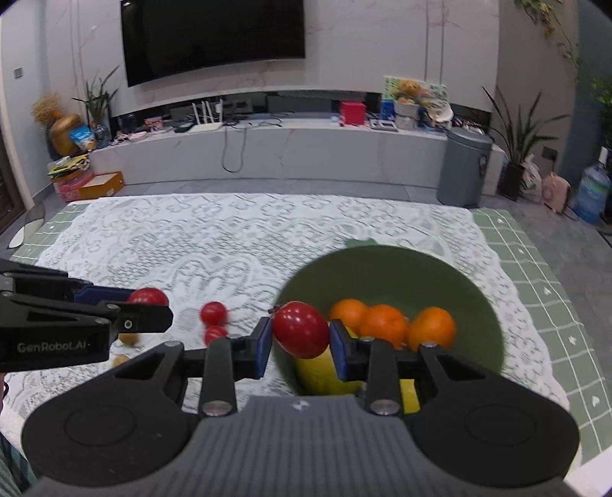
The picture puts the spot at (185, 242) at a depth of 44.4cm.
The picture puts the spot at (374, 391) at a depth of 6.4cm.
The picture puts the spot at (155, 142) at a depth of 153.3cm.
